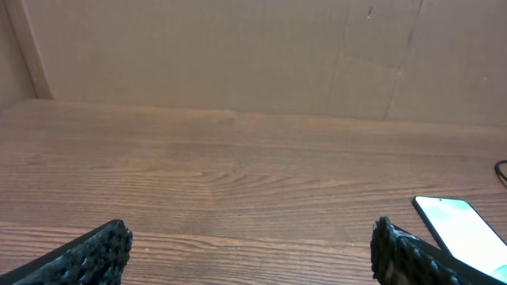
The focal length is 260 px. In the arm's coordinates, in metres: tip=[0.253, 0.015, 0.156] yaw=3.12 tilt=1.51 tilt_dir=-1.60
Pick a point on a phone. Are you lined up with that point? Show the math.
Phone: at (465, 237)
Spot straight below the gripper: below the picture
Offset right in the picture ≈ 0.267 m
Offset up in the picture ≈ 0.146 m
Picture right, in the arm's axes = (cos(yaw), sin(yaw)) = (cos(3.12), sin(3.12)) = (-1.000, 0.022)
Picture up, in the arm's axes = (-sin(yaw), cos(yaw)) = (-0.022, -1.000)
Move = offset right × picture right + offset up × picture up = 0.267 × (-1.000, 0.022) + 0.146 × (-0.022, -1.000) = (-0.270, -0.140) m
Goal = tip + move = (0.253, 0.015) + (-0.270, -0.140) = (-0.017, -0.125) m
Length of the move = √((-0.270)² + (-0.140)²) = 0.304 m
Lined up (within 0.02 m)? 0.304 ≥ 0.02, so no
